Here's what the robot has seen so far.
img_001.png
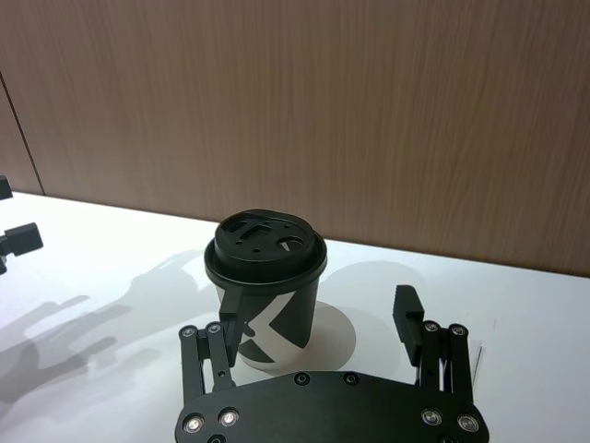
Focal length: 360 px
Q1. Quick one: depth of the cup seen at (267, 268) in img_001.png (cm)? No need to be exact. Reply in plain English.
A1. Estimated at 23 centimeters.

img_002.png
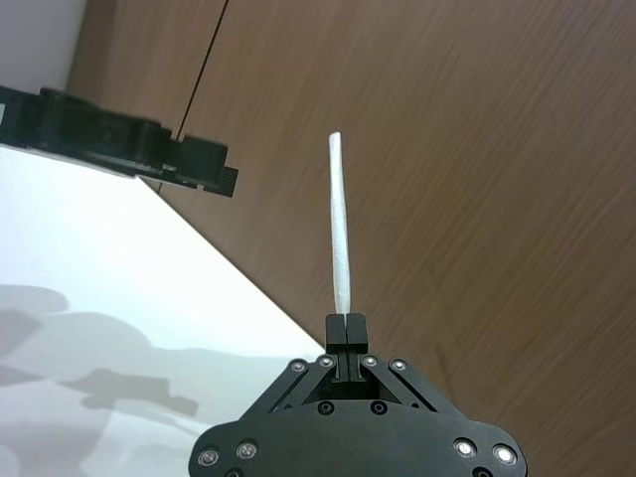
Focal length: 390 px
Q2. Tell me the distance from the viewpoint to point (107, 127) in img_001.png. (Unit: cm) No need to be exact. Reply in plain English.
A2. 50 centimeters or so.

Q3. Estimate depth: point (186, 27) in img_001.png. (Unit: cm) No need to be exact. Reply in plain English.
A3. Somewhere near 40 centimeters.

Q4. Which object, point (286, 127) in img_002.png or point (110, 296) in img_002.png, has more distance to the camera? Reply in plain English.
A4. That would be point (286, 127) in img_002.png.

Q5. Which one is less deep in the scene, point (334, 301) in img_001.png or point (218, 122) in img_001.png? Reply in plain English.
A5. Point (334, 301) in img_001.png sits closer.

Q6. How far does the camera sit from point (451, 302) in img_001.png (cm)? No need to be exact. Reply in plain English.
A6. Somewhere near 36 centimeters.

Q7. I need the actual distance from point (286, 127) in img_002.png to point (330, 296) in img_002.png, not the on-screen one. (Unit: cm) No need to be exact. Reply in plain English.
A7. Roughly 22 centimeters in a straight line.

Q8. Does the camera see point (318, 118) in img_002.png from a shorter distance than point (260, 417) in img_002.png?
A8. No

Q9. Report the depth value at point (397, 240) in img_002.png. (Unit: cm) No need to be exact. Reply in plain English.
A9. The camera is 43 centimeters from point (397, 240) in img_002.png.

